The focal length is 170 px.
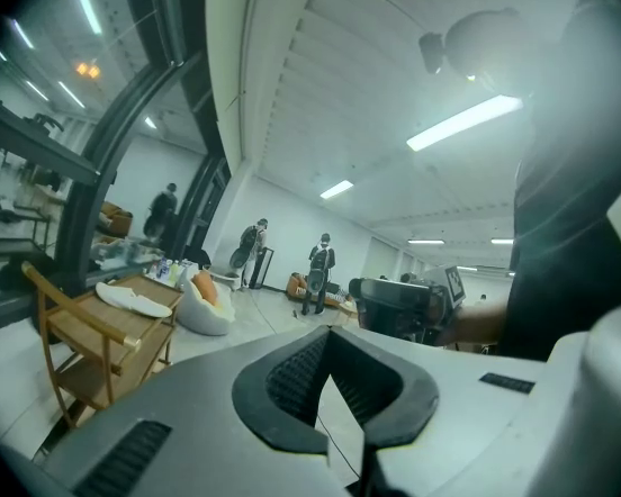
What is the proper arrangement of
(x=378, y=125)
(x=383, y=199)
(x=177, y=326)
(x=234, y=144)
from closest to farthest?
(x=177, y=326)
(x=378, y=125)
(x=234, y=144)
(x=383, y=199)

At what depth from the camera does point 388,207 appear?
3.781 m

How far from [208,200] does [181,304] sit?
214.7 cm

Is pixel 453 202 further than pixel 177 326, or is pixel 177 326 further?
pixel 453 202

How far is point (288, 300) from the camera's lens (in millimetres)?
4048

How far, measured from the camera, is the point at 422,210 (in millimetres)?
3279

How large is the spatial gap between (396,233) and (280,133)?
442.7 centimetres

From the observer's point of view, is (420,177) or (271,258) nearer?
(420,177)

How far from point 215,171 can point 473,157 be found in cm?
359.8

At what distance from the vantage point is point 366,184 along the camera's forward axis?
3.243m

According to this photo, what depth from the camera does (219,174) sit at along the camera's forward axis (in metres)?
2.559

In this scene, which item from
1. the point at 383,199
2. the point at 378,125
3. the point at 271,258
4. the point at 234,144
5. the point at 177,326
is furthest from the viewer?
the point at 271,258

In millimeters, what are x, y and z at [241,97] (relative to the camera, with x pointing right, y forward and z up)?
(-863, 1562, 1798)

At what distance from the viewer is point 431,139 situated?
1.290 meters

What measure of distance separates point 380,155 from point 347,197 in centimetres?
177.5

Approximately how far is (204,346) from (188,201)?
1886 mm

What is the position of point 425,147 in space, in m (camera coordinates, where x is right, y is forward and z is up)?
(1.518, 1.767, 1.358)

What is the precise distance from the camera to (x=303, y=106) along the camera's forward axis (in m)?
1.893

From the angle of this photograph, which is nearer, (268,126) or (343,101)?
(343,101)

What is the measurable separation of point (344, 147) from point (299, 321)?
3.077 m

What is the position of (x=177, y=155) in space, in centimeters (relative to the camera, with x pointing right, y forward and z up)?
(-367.9, 367.7, 249.5)

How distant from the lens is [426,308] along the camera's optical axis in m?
0.184

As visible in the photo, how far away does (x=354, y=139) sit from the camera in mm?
2198
